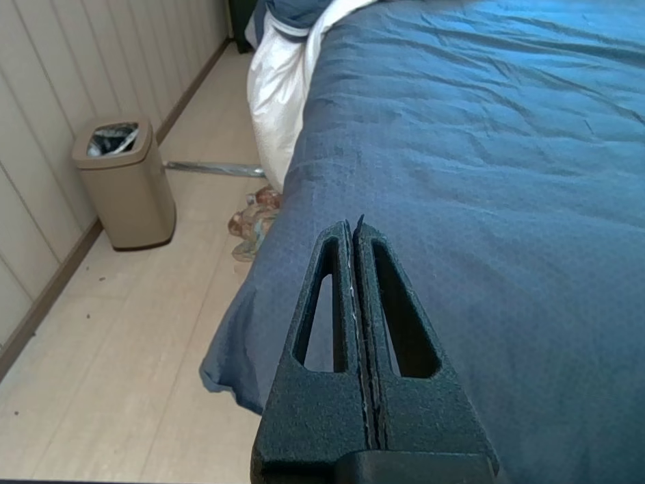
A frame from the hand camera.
depth of the trash bin seen at [126, 182] (inches): 39.7
max dimension of the trash bin seen at [126, 182] (inches): 12.8
the trash bin seen at [126, 182] width, estimated (inches): 7.1
